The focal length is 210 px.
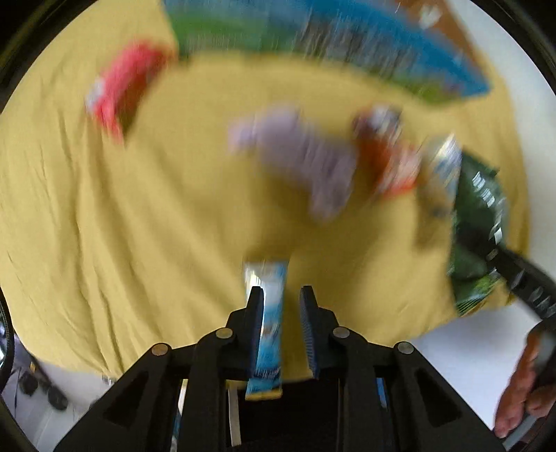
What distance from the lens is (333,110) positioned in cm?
16.8

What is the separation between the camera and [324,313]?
9.3 cm

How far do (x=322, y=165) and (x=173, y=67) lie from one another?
0.17 metres

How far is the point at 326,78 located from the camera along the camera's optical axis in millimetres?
160

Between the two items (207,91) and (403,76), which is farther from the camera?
(403,76)

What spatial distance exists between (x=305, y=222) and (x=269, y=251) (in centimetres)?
4.0

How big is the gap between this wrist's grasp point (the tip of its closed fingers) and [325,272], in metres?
0.08

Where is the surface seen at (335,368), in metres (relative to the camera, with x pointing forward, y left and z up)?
(0.064, -0.019, -0.047)

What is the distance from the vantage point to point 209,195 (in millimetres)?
162

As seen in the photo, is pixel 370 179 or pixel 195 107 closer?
pixel 195 107

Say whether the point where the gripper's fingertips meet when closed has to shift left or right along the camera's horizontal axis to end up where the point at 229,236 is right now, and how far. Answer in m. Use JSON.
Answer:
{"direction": "left", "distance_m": 0.042}

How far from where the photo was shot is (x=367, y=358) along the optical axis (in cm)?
6.1

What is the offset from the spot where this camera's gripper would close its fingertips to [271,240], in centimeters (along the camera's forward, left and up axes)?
(4.8, 0.8, 3.1)

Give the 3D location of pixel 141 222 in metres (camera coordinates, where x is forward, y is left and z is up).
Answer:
(0.152, 0.117, 0.011)

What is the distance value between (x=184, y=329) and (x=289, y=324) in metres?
0.10

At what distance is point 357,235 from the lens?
19.5 centimetres

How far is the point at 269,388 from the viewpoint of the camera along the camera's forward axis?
156 mm

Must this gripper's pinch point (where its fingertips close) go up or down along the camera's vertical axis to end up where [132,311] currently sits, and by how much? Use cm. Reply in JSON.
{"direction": "down", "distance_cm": 3.8}

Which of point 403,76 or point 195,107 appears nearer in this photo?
point 195,107

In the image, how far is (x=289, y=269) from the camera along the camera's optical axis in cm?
18.6

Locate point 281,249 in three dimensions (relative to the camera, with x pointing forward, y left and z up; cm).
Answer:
(18.2, 0.0, -1.1)

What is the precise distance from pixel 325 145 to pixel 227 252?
4.92 inches

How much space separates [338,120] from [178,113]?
142 mm

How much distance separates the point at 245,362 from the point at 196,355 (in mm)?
17

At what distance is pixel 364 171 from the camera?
7.32 inches
